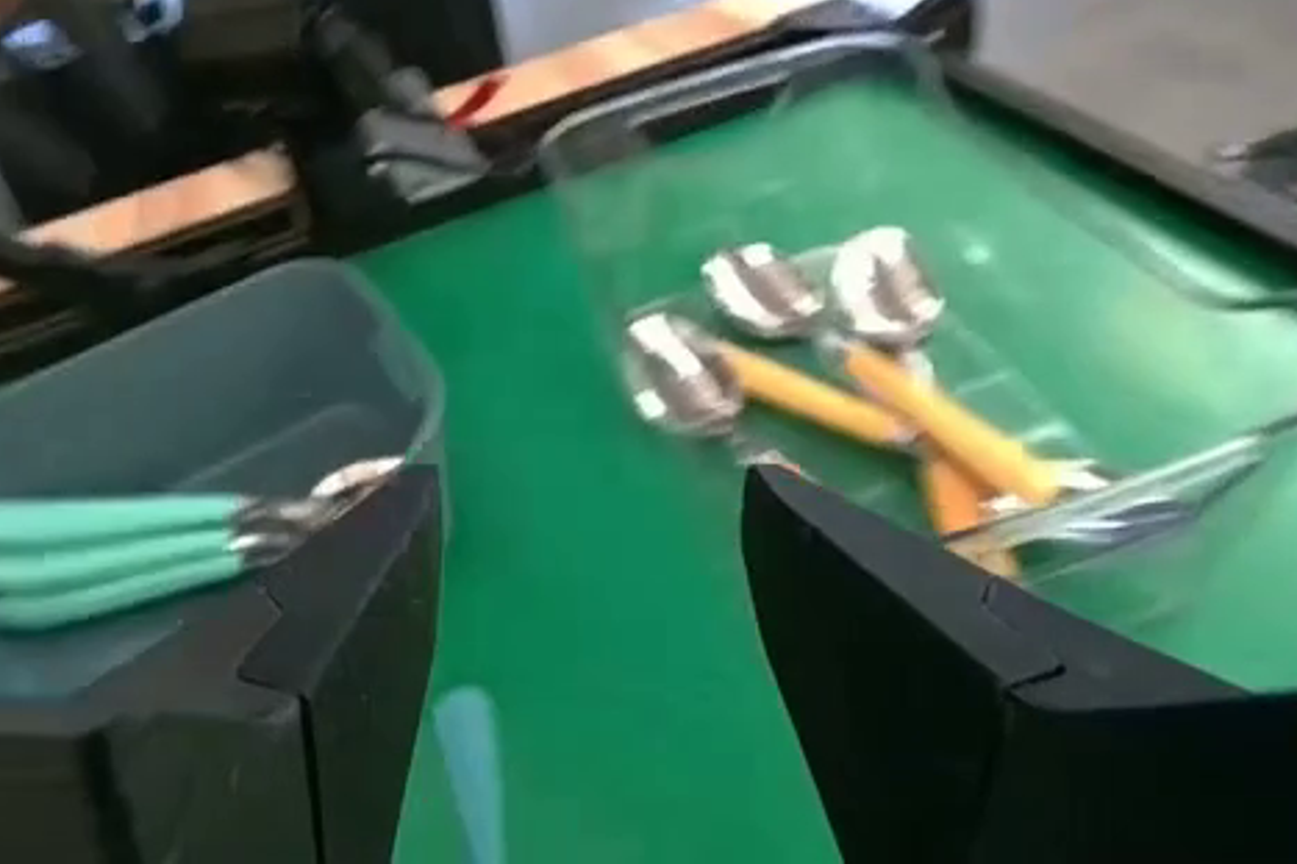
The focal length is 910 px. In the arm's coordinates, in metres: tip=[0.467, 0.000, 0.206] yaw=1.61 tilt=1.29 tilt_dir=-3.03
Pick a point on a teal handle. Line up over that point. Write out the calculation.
Teal handle: at (465, 754)
Where the gripper would land: below the picture
Gap right in the picture ~ -0.075 m
Gap up in the picture ~ 0.082 m
Picture right, in the arm's axes = (cos(yaw), sin(yaw)) = (cos(1.61), sin(1.61)) = (-0.039, 0.999)
Picture up, in the arm's axes = (-sin(yaw), cos(yaw)) = (-0.999, -0.039)
Move = gap right * picture right + gap up * picture up = -0.075 * (-0.039, 0.999) + 0.082 * (-0.999, -0.039) = (-0.079, -0.078) m
New position = tip + move = (0.467, 0.000) + (-0.079, -0.078) = (0.388, -0.078) m
Distance to move = sqrt((-0.079)**2 + (-0.078)**2) = 0.111 m
Lined up to begin with (within 0.02 m)? 0.111 >= 0.02, so no
